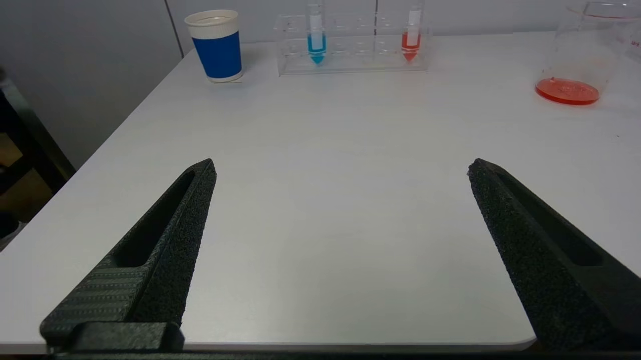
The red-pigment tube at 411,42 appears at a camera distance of 48.8 cm.
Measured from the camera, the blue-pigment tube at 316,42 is 49.7 cm away.
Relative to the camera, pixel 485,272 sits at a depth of 23.6 cm.
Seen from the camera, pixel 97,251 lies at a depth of 26.8 cm.
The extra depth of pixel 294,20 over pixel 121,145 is 22.7 cm.
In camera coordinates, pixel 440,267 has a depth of 24.0 cm.
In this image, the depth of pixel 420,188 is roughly 30.6 cm.
